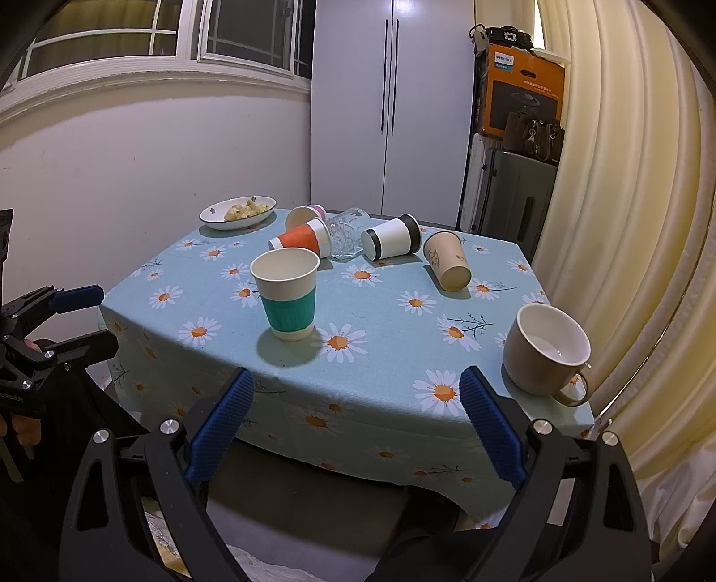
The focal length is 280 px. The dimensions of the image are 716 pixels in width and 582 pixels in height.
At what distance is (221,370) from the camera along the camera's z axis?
295 mm

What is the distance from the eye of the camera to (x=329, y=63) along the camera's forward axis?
1250mm

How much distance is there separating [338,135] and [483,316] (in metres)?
1.598

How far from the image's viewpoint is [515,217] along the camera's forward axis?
3.528 ft

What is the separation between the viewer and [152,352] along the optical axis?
1.100ft

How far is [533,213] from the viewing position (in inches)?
40.54

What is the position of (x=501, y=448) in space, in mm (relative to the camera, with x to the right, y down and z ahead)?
(46, 48, 68)

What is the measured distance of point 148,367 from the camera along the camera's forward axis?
36.5 centimetres

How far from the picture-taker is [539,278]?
3.701 feet

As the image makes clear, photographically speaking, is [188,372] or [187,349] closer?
[187,349]

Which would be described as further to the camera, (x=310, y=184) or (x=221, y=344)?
(x=310, y=184)

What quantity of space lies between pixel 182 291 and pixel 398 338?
1.146 ft

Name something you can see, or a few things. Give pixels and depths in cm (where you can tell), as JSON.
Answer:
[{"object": "tan cup", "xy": [446, 262], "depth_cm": 39.4}, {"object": "orange-sleeved cup", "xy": [300, 237], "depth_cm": 42.5}, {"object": "teal-sleeved paper cup", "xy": [287, 297], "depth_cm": 27.4}, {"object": "beige mug", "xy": [548, 352]}, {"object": "clear glass", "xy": [347, 233]}]

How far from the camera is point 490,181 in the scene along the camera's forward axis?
3.635 ft

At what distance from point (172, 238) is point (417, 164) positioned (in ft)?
4.586

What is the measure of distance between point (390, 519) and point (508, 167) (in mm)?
1315

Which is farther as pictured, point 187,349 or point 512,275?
point 512,275

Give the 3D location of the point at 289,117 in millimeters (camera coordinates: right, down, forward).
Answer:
(-380, -1054, 1321)
